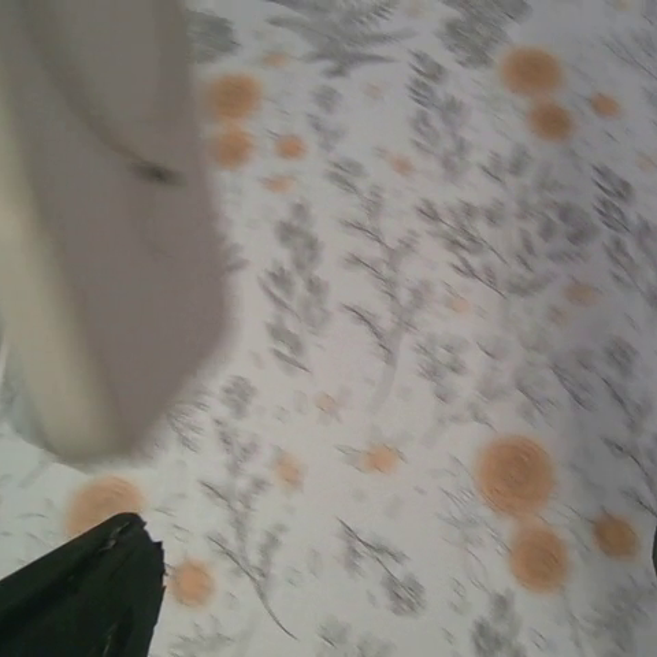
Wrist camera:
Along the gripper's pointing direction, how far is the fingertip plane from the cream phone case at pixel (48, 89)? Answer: 1.4 centimeters
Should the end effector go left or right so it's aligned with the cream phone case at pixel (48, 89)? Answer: left
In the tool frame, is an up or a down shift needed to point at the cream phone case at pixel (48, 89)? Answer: up
